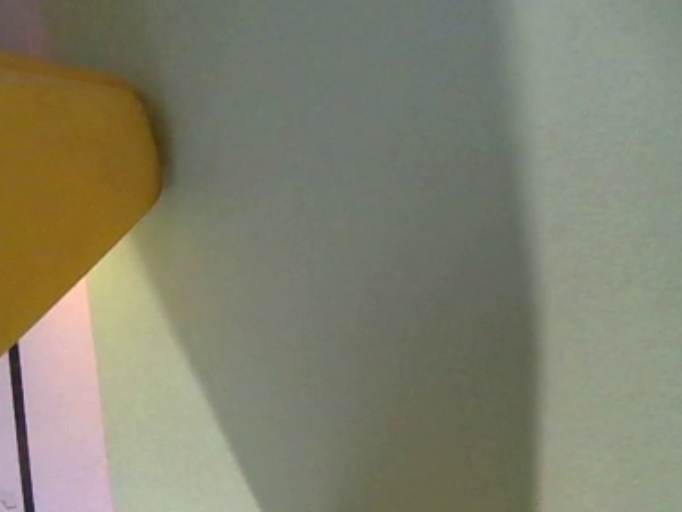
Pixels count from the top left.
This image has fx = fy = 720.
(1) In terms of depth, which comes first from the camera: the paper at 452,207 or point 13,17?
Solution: paper at 452,207
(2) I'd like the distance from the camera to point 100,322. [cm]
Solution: 11.3
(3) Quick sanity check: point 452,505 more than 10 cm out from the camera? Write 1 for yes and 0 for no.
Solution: 0
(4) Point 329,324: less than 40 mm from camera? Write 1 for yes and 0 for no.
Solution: 0
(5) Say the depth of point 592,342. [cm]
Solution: 6.8
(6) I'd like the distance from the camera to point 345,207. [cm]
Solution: 8.3
